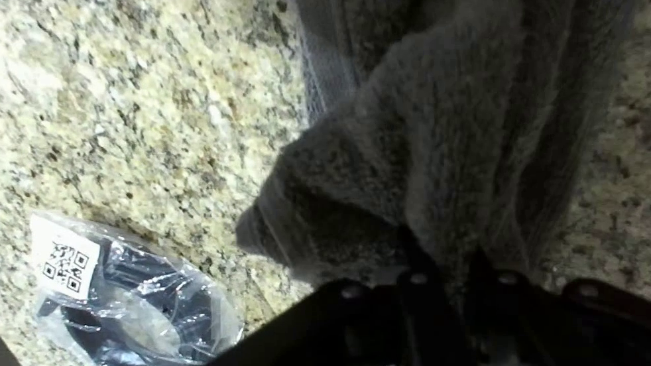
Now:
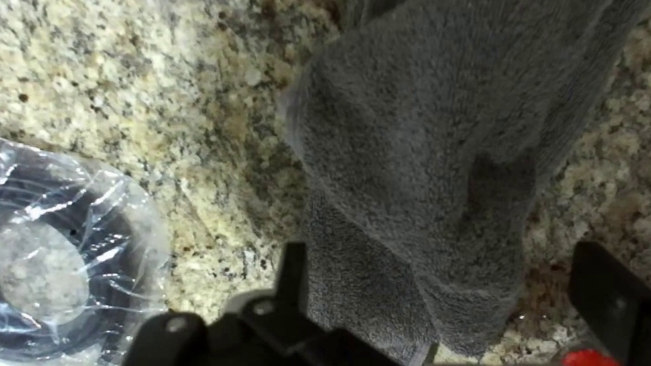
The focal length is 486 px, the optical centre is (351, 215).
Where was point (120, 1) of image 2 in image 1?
[199, 132]
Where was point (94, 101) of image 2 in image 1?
[182, 204]
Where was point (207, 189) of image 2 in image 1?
[273, 280]
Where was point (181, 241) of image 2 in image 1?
[252, 313]
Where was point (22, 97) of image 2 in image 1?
[129, 195]
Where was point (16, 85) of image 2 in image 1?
[124, 186]
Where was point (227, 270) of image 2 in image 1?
hidden
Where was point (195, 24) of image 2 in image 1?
[261, 154]
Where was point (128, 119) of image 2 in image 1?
[208, 220]
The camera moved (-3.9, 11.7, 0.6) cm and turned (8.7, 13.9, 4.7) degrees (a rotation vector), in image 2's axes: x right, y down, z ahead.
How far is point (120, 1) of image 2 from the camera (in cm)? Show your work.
Match in image 1: (199, 132)
Lens distortion: small
Without the rotation = (199, 132) rotated by (-8.7, -13.9, -4.7) degrees = (55, 221)
Shift in y = 221 - 1 = 220 px
Pixels from centre = 221 - 215 = 6 px
Depth = (focal length * move down - pixels from centre * move ahead) / shift = (486 * 11.7 - 6 * 0.6) / 220 = (5686.2 - 3.6) / 220 = 5682.6 / 220 = 25.8 cm
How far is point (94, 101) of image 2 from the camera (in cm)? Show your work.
Match in image 1: (182, 204)
Lens distortion: small
Without the rotation = (182, 204) rotated by (-8.7, -13.9, -4.7) degrees = (34, 303)
Shift in y = 303 - 101 = 202 px
Pixels from centre = 303 - 215 = 88 px
Depth = (focal length * move down - pixels from centre * move ahead) / shift = (486 * 11.7 - 88 * 0.6) / 202 = (5686.2 - 52.8) / 202 = 5633.4 / 202 = 27.9 cm
